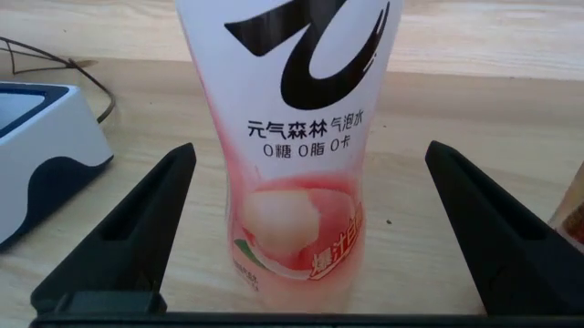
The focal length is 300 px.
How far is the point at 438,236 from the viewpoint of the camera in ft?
0.620

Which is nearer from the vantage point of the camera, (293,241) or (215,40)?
(215,40)

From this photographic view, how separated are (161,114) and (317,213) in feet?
0.968

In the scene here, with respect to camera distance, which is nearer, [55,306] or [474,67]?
[55,306]

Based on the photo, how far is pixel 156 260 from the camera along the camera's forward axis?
8.5 centimetres

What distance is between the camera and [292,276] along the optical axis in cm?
11.7

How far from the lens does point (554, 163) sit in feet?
0.803

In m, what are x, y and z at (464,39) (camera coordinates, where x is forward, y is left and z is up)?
(0.369, -0.214, 0.157)

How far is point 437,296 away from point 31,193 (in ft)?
0.827

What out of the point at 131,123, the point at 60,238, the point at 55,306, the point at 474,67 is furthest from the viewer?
the point at 474,67

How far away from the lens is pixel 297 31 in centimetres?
6.2

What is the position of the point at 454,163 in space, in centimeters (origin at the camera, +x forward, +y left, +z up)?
(10.1, -5.5, 0.1)

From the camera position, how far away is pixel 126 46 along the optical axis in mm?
511

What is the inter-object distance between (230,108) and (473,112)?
0.315 m

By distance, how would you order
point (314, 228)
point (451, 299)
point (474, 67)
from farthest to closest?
point (474, 67)
point (451, 299)
point (314, 228)

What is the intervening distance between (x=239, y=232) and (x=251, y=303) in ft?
0.199

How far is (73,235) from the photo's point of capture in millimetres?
197

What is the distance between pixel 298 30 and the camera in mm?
62

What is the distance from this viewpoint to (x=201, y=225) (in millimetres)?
200

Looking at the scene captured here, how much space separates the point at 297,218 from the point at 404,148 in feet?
0.639

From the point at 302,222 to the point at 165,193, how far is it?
0.045 metres

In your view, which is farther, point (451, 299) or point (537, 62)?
point (537, 62)

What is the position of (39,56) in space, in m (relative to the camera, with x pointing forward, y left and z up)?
(0.539, 0.458, 0.200)
